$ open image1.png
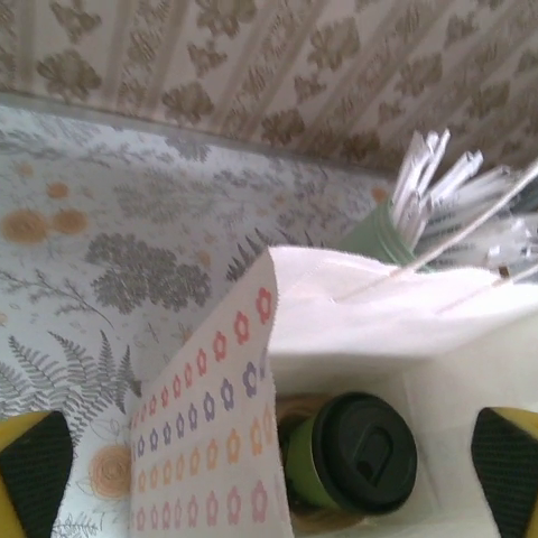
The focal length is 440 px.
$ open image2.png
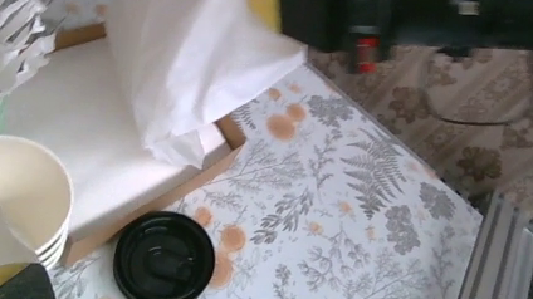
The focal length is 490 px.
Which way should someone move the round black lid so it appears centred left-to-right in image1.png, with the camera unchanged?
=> Left
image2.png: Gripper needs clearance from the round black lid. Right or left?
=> Right
